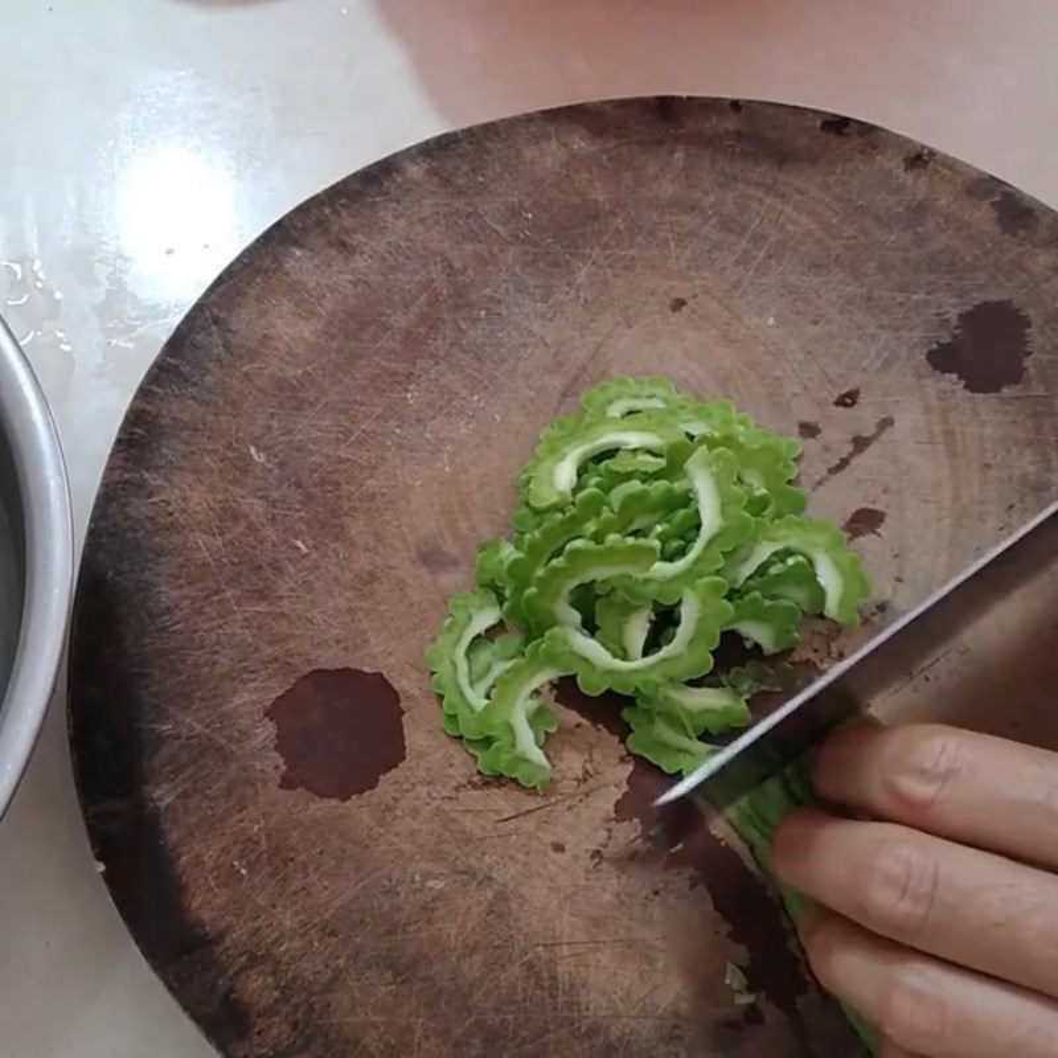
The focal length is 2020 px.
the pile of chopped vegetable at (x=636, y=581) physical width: 8cm
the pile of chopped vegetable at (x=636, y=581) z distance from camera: 35cm
